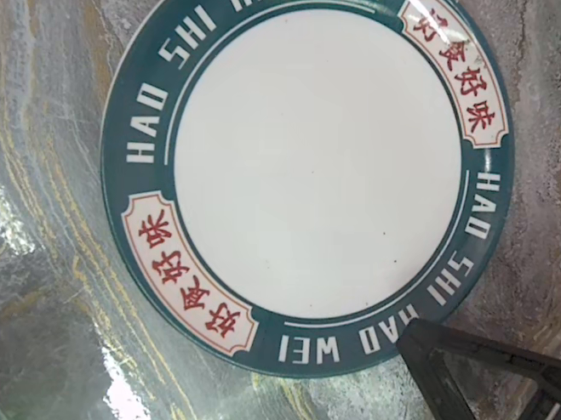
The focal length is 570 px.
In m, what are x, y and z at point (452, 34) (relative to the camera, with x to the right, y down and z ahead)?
(0.080, -0.076, 0.252)

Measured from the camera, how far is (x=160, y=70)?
24.2 cm

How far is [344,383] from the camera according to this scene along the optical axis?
0.945 ft

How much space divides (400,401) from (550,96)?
0.168 metres

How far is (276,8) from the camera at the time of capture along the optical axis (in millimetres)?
247

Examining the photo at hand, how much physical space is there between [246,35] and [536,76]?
147 millimetres

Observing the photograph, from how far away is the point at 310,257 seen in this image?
0.275m

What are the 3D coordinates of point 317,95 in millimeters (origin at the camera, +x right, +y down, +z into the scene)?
(19, -50, 264)

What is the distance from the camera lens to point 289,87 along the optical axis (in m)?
0.261

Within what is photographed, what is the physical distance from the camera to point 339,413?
0.290 metres

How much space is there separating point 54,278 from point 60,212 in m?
0.026

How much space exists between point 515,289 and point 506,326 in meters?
0.019

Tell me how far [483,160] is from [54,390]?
0.214 meters

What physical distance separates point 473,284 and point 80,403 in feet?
0.601

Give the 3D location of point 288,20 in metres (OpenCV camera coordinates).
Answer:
(0.005, -0.077, 0.251)

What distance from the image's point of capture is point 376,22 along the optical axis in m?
0.253

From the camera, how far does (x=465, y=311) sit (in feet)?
0.950

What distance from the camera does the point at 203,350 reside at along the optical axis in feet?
0.910
